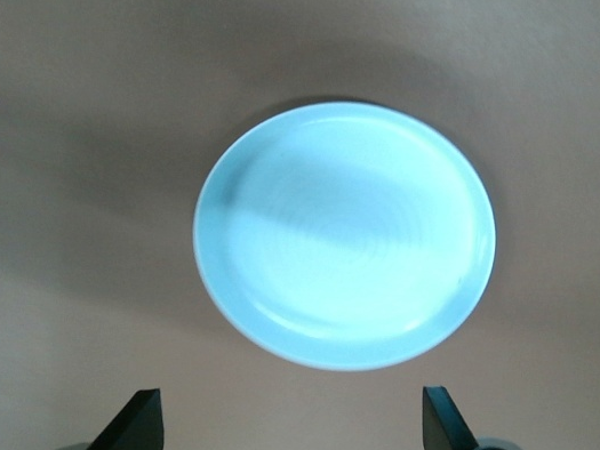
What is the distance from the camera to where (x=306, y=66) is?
0.248 meters

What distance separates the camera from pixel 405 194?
0.268 m

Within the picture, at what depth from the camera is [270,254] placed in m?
0.300

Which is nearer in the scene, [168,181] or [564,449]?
[168,181]

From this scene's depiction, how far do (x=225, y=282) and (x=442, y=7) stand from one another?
0.214 metres

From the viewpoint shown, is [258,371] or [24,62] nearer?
[24,62]

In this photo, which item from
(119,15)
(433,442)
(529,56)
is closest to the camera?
(433,442)

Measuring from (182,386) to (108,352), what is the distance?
66 mm

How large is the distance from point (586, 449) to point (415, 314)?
19.0 cm

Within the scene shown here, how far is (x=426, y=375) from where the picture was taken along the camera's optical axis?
0.325 metres

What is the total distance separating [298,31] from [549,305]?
0.769 feet

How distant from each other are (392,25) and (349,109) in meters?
0.048

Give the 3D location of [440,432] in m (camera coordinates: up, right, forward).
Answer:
(-0.058, 0.039, 0.120)

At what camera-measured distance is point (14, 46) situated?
0.267 meters

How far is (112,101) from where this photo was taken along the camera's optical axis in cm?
27.2

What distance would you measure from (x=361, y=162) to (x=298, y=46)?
0.074 meters

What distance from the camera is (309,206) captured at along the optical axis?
28.1 cm

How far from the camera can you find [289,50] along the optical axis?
24.5 centimetres

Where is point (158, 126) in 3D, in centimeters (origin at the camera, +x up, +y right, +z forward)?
(6.0, -8.6, 27.4)

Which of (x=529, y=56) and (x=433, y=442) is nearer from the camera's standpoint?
(x=433, y=442)

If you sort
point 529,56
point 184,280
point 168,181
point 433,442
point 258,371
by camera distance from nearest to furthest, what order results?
point 433,442
point 529,56
point 168,181
point 184,280
point 258,371

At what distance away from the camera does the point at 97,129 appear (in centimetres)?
28.2

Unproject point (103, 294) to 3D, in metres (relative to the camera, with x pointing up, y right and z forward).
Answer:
(-0.052, -0.147, 0.336)
